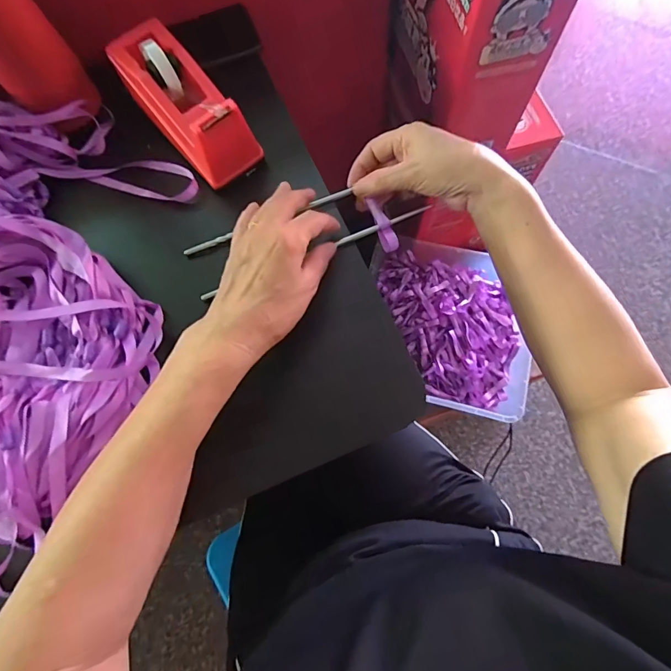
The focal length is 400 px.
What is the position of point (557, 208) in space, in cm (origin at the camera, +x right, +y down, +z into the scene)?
(71.6, -40.8, 128.5)

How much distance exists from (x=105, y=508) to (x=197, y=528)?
0.895 m

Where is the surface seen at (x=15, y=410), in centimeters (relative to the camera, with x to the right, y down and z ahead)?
(-24.1, 5.7, 30.6)

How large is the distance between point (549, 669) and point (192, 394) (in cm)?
23.6

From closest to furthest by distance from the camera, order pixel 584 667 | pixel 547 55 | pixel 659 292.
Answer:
1. pixel 584 667
2. pixel 547 55
3. pixel 659 292

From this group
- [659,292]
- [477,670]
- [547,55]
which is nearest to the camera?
[477,670]

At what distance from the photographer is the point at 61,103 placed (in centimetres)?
40.9

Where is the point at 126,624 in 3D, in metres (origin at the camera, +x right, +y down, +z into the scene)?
(-0.129, 0.178, 0.250)

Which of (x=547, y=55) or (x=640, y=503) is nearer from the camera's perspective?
(x=640, y=503)

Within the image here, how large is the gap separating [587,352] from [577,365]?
0.014 meters

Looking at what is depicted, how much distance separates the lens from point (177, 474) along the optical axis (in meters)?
0.271

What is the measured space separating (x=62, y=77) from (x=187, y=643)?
113.1 centimetres

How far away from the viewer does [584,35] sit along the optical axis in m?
1.531

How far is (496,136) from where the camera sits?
543mm

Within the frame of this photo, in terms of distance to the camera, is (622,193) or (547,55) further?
(622,193)

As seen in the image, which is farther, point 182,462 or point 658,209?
point 658,209

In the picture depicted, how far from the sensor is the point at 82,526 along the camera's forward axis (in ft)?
0.767

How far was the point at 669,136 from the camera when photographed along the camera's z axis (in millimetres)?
1367

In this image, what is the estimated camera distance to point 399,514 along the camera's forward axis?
45.9cm

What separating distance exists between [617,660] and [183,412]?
0.254 meters

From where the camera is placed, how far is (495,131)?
537mm

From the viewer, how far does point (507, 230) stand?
1.123 ft

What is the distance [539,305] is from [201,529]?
3.255 ft
